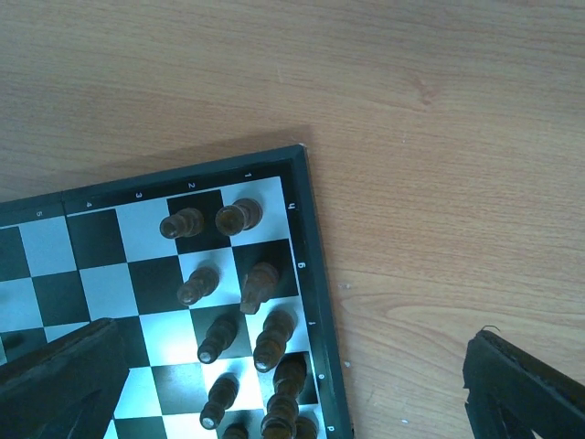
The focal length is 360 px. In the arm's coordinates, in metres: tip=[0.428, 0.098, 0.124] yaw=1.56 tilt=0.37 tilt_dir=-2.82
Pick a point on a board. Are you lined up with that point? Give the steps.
Board: pixel (86, 256)
Going straight down, the gripper lands at: (320, 265)
Error right in the image ≈ -0.135 m
Error up in the image ≈ 0.001 m
Image right, in the arm's axes = (cos(yaw), sin(yaw)) = (cos(1.56), sin(1.56)) = (0.011, 1.000)
Image up, in the arm's axes = (-sin(yaw), cos(yaw)) = (-1.000, 0.011)
Move = error right · image right + error up · image up = -0.135 · (0.011, 1.000) + 0.001 · (-1.000, 0.011) = (-0.002, -0.135) m
New position = tip + move = (0.428, 0.098) + (-0.002, -0.135) = (0.426, -0.037) m
Distance to move = √((-0.002)² + (-0.135)²) = 0.135 m
Lined up (within 0.02 m)? 0.135 ≥ 0.02, so no
